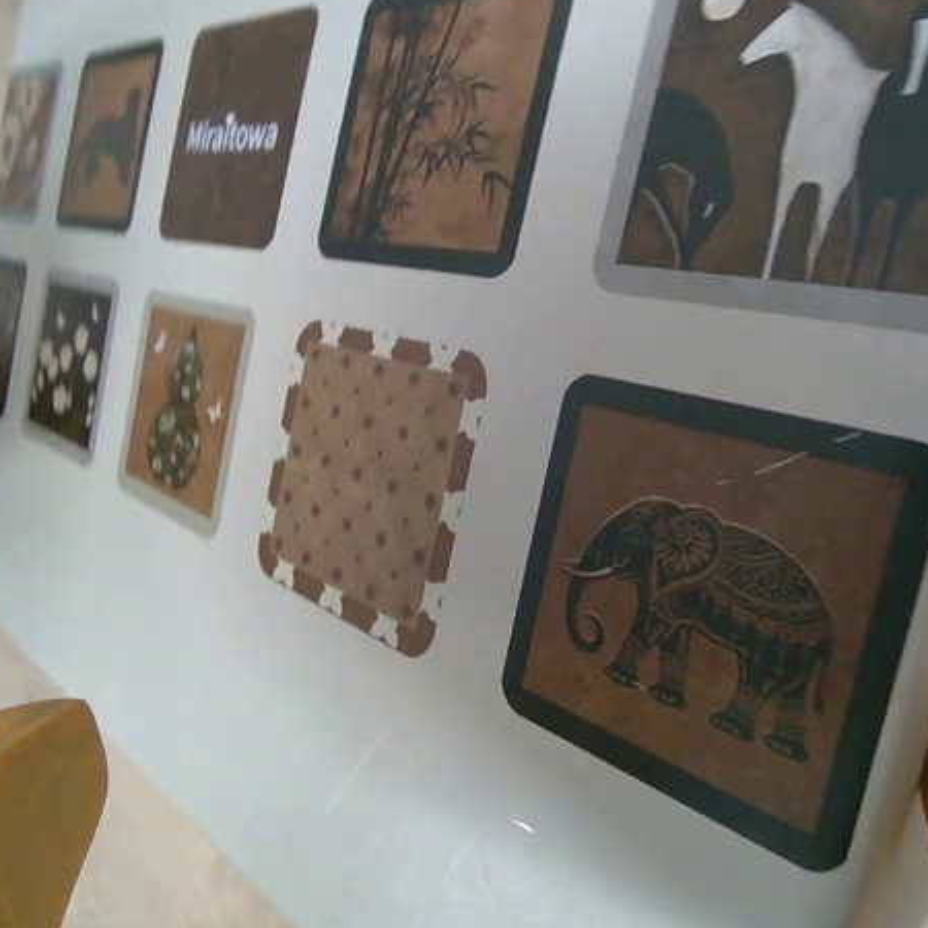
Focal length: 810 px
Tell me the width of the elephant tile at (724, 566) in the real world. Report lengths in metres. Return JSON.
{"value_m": 0.039}
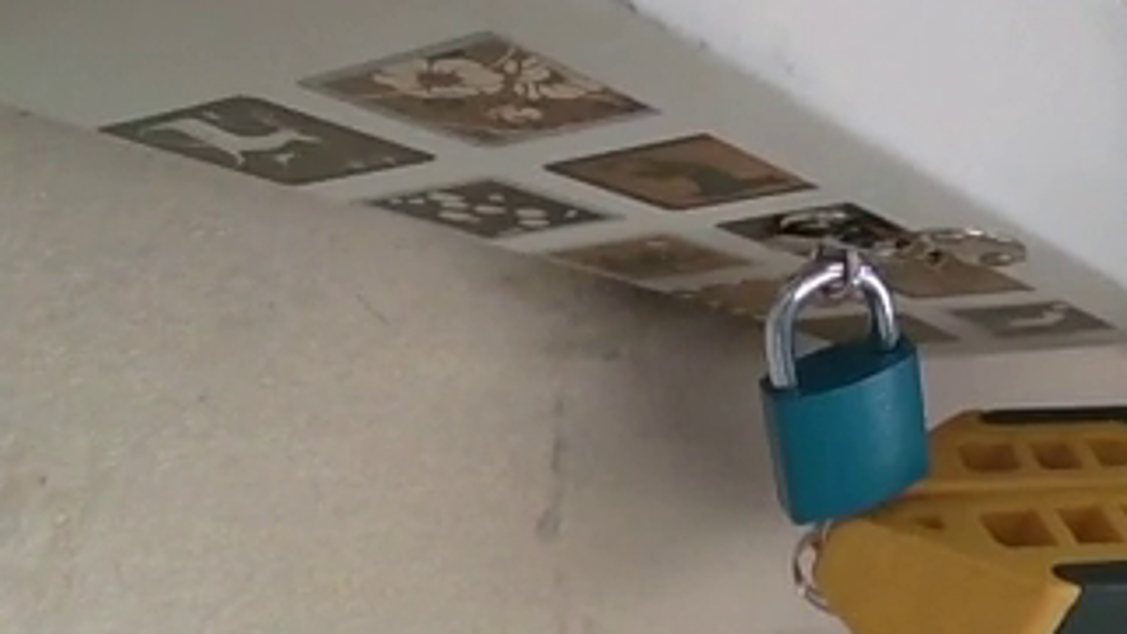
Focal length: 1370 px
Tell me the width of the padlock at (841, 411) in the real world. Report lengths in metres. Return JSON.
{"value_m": 0.024}
